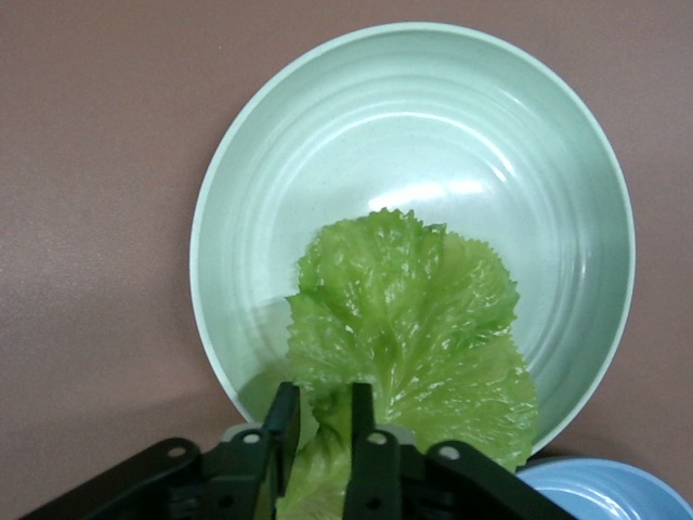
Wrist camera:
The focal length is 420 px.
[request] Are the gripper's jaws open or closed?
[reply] Open
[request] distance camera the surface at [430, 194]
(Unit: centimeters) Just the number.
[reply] 19.8
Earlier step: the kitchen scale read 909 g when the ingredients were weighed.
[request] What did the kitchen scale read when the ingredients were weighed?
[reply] 909 g
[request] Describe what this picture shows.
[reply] A black gripper is at a green lettuce leaf that lies partly over a pale green plate on a brownish surface, with part of a blue dish at the lower right.
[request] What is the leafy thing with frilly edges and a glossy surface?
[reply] A lettuce leaf
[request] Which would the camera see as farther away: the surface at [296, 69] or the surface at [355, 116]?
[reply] surface at [355, 116]
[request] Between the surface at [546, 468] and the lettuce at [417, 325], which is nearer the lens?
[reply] lettuce at [417, 325]
